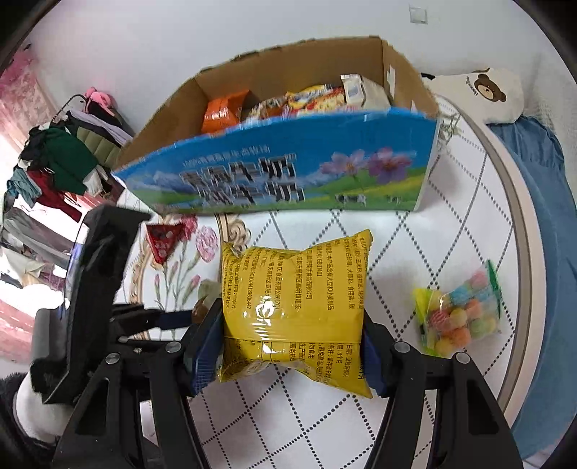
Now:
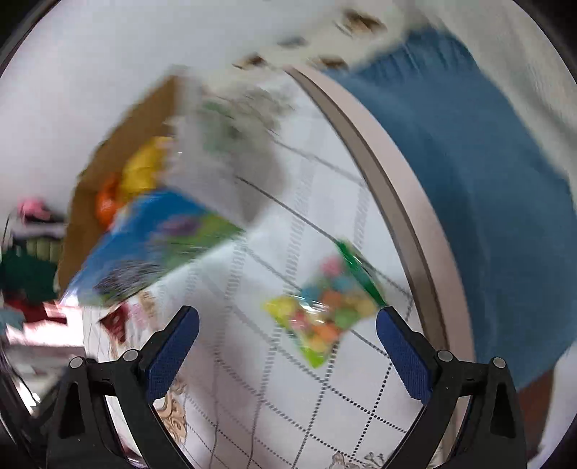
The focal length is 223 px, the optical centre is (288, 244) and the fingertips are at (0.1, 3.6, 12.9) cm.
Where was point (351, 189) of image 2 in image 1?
[503, 226]
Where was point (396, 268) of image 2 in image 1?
[513, 304]
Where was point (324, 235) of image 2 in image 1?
[477, 253]
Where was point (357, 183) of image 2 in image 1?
[508, 222]
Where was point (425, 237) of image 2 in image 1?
[535, 290]
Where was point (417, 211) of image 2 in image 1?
[536, 269]
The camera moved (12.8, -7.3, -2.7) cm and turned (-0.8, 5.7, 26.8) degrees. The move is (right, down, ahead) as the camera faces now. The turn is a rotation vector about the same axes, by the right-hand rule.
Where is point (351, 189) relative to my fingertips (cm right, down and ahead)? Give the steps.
Match in image 1: (503, 226)
Lens distortion: too large to triangulate
Depth ~ 20.8 cm
Right of the camera ~ 6.2 cm
Down from the camera ~ -5.4 cm
From the fingertips = (right, down, depth) - fingertips = (6.2, -5.4, 20.8) - (0.1, 3.6, 12.9) = (6.1, -9.0, 7.9) cm
Between the fingers? no
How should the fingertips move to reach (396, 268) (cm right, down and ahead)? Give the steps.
Match in image 1: (513, 304)
Lens distortion: too large to triangulate
Depth ~ 18.2 cm
Right of the camera ~ 9.7 cm
Down from the camera ~ 2.2 cm
From the fingertips = (right, down, depth) - fingertips = (9.7, 2.2, 18.2) - (0.1, 3.6, 12.9) = (9.6, -1.4, 5.3) cm
Between the fingers? no
